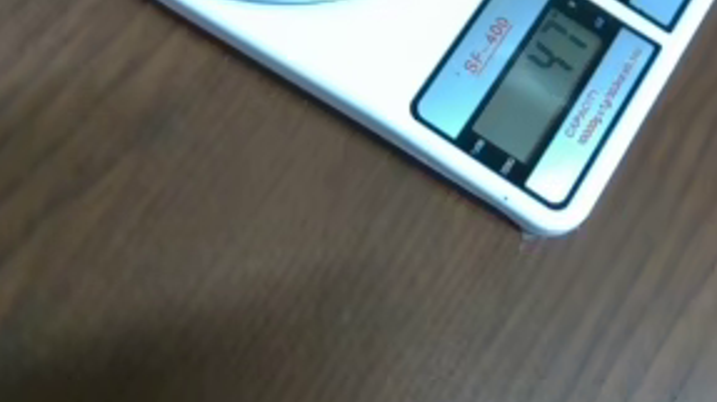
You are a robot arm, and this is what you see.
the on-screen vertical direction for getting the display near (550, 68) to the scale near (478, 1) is up
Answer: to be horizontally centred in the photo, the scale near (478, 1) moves left.
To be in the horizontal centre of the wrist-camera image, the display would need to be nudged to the left.
